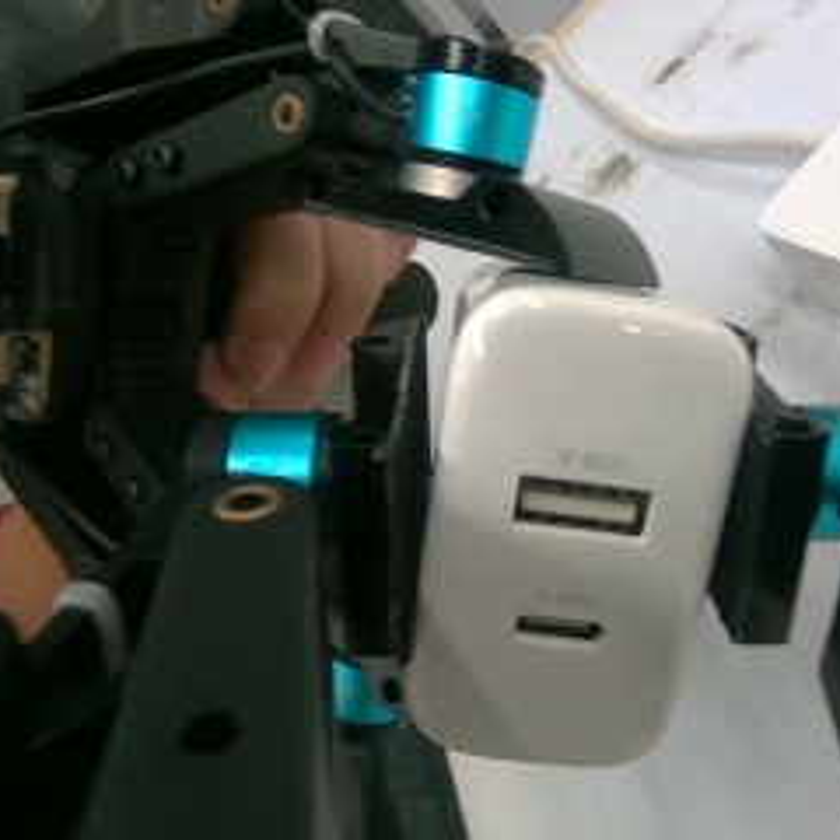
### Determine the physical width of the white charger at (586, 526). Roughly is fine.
About 0.03 m

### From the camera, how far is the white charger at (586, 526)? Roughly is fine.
About 0.09 m

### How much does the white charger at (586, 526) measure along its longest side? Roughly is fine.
About 0.06 m

